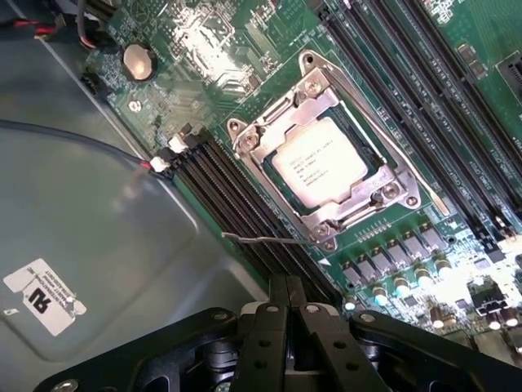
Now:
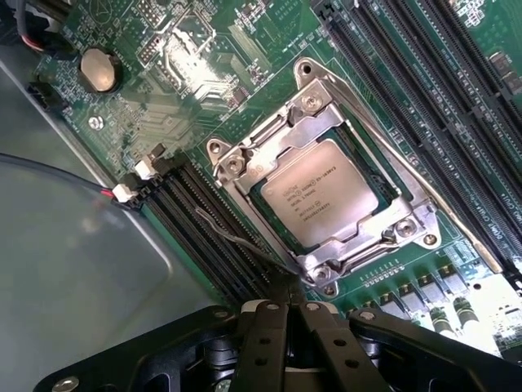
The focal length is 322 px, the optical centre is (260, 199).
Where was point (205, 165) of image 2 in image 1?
[226, 140]
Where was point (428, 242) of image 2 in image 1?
[410, 203]
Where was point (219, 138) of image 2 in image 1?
[237, 118]
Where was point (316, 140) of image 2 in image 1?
[317, 118]
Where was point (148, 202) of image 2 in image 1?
[178, 173]
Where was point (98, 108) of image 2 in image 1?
[136, 93]
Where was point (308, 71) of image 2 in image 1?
[311, 61]
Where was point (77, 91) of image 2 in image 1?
[119, 80]
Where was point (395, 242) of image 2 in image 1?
[382, 203]
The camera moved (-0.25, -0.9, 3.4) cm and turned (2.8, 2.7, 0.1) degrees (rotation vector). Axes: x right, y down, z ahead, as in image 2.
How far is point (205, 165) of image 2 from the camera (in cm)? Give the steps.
Match in image 1: (226, 140)
Lens distortion: small
Corrected for the turn = (226, 140) rotated by (-2.8, -2.7, -0.1) degrees = (211, 156)
Shift in y = 156 - 165 = -9 px, too small to triangulate
Estimated depth ~ 16.6 cm
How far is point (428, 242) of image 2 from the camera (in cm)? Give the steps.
Match in image 1: (410, 203)
Lens distortion: small
Corrected for the turn = (410, 203) rotated by (-2.8, -2.7, -0.1) degrees = (392, 218)
Shift in x = 392 - 428 = -36 px
Pixels from centre = 392 - 260 = 132 px
Depth = (focal length * move right - pixels from centre * move ahead) / shift = (322 * (-0.25) - 132 * 3.4) / (-36) = (-80.5 - 448.8) / (-36) = -529.3 / (-36) = 14.7 cm
